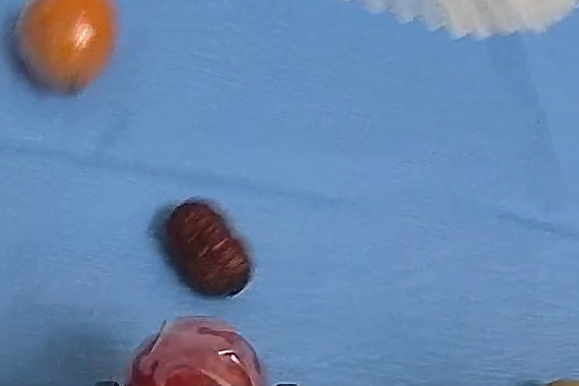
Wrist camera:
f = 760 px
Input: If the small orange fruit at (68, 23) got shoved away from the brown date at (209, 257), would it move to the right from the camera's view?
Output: No
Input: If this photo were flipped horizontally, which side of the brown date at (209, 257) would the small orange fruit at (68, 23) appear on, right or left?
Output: Right
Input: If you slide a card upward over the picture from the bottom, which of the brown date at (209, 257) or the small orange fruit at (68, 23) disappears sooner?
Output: The brown date
